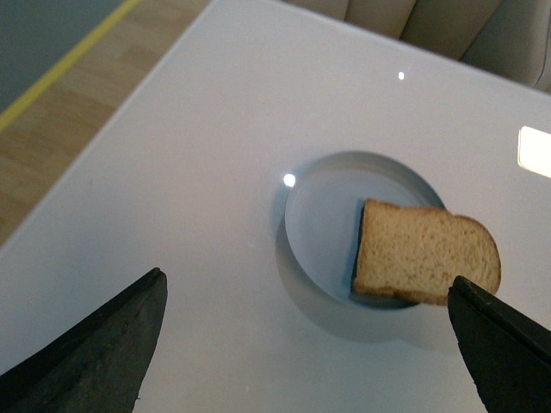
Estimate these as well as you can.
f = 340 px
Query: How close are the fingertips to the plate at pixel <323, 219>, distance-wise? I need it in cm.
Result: The gap is 30.8 centimeters.
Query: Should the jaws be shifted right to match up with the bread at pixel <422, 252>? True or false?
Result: true
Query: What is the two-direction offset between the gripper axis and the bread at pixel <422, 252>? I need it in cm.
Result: It's 14.7 centimeters right and 14.9 centimeters down.
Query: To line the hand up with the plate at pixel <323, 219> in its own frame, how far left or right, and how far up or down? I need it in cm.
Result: It's 4.9 centimeters right and 14.2 centimeters down.
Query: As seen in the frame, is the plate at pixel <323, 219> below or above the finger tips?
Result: The plate at pixel <323, 219> appears above the finger tips in the frame.
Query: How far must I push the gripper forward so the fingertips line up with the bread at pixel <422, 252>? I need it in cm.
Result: Still 21.2 centimeters.
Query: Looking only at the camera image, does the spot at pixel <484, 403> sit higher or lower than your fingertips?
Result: In the camera image, the spot at pixel <484, 403> appears lower than the fingertips.
